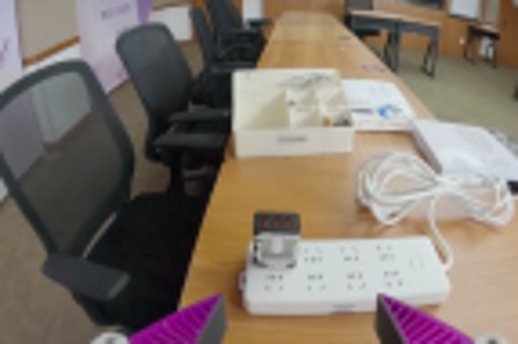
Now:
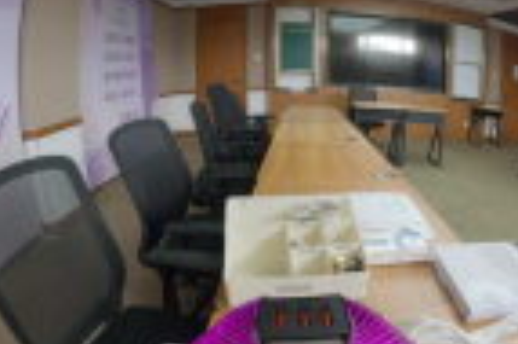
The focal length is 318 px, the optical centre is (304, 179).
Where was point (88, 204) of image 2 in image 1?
[102, 103]
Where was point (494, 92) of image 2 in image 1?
[493, 14]
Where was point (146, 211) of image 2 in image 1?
[153, 107]
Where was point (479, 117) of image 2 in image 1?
[476, 36]
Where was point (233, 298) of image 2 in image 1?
[240, 148]
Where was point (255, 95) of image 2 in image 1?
[251, 4]
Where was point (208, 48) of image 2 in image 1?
out of view
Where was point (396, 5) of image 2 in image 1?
out of view
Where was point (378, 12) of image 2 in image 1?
out of view
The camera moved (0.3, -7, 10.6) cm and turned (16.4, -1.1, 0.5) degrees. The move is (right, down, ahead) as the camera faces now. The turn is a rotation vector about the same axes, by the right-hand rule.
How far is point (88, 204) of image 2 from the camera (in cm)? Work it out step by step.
Same point in image 1: (102, 103)
Lens distortion: too large to triangulate
Depth by eye: about 73.1 cm
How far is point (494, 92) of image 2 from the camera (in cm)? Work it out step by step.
Same point in image 1: (493, 14)
Lens distortion: too large to triangulate
Depth by eye: about 551.6 cm
